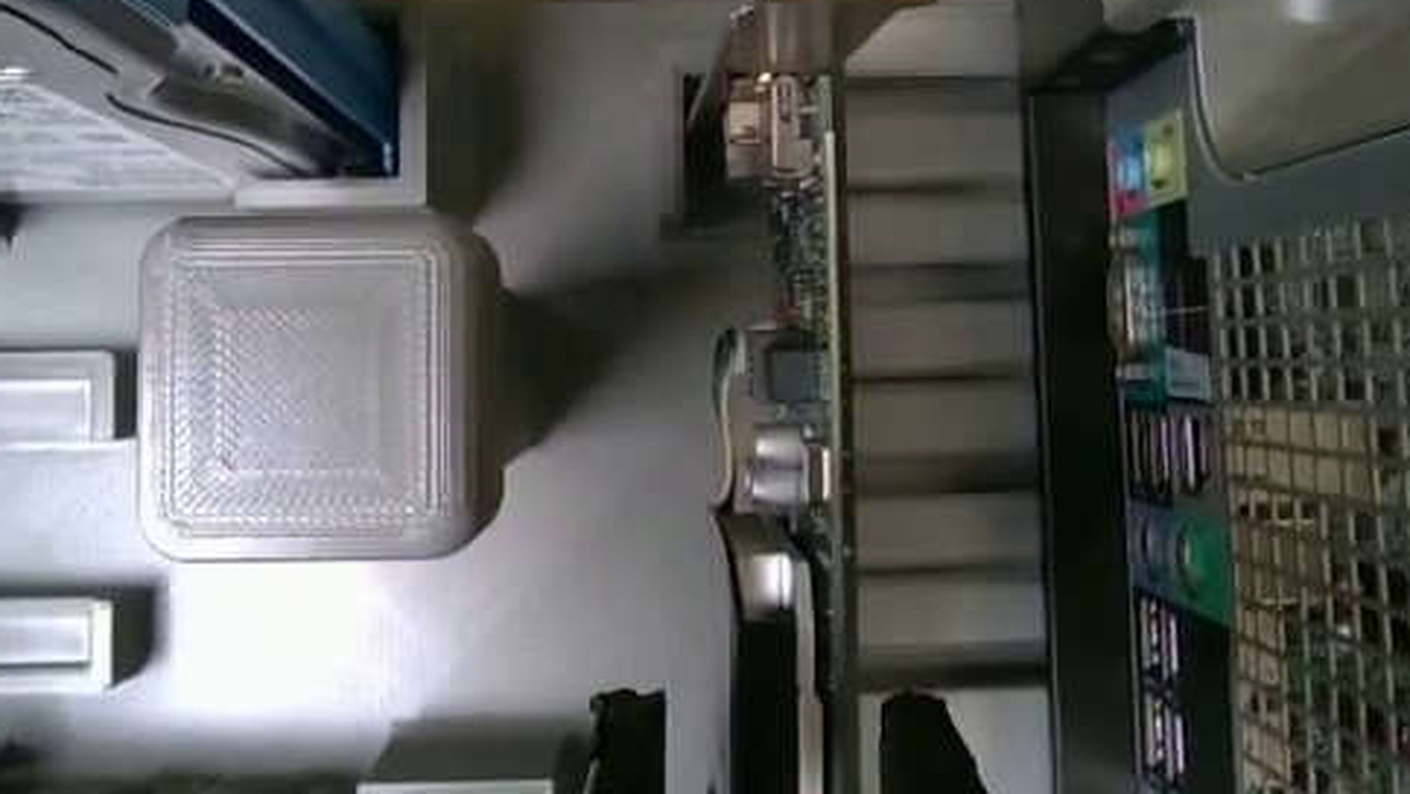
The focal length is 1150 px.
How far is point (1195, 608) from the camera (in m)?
0.196
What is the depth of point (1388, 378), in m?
0.142
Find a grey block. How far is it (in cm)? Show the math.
Position in the image: (319, 389)
Opposite edges: (141, 385), (497, 385)
Span in the image = 497 - 141 = 356 px
Real span ≈ 2.9 cm
Depth = focal length · real span / span in the image = 1150 · 2.9 / 356 = 9.4 cm
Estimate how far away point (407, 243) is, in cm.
9.6
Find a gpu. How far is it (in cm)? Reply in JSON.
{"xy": [792, 430], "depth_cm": 16.4}
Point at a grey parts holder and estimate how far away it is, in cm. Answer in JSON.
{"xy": [538, 255], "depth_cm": 23.5}
